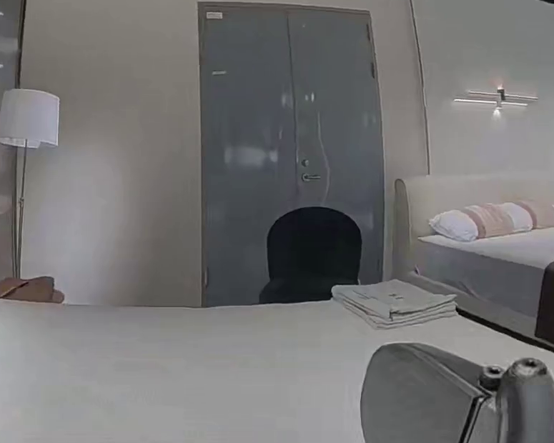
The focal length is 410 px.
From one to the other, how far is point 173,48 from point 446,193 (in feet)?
7.868

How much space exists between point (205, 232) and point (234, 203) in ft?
0.972

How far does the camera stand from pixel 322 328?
3.852ft

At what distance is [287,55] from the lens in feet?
9.743

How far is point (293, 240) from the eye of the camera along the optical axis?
215.6cm

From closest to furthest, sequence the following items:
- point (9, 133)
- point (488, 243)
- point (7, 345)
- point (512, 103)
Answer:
point (7, 345) → point (9, 133) → point (488, 243) → point (512, 103)

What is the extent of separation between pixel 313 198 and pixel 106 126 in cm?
162.5

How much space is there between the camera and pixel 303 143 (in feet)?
10.014

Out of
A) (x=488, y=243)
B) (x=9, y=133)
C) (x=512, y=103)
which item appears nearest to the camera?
(x=9, y=133)

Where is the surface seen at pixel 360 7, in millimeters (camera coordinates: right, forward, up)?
(791, 3100, 1734)

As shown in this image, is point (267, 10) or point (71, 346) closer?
point (71, 346)

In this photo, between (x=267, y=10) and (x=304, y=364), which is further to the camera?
(x=267, y=10)

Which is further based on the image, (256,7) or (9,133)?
(256,7)

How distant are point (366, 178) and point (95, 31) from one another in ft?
7.827

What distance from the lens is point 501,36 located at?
3.492m

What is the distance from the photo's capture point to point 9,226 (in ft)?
7.656

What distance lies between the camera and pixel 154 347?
0.976 meters

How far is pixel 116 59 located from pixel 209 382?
2.579m

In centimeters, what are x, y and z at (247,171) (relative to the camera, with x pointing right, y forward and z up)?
(-21.0, 295.9, 36.1)

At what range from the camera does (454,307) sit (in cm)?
123.4

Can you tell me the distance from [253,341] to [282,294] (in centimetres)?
93.9

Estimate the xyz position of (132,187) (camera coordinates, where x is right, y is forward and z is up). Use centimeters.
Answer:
(-101.0, 272.9, 23.0)

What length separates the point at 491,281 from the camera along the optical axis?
221.7 centimetres
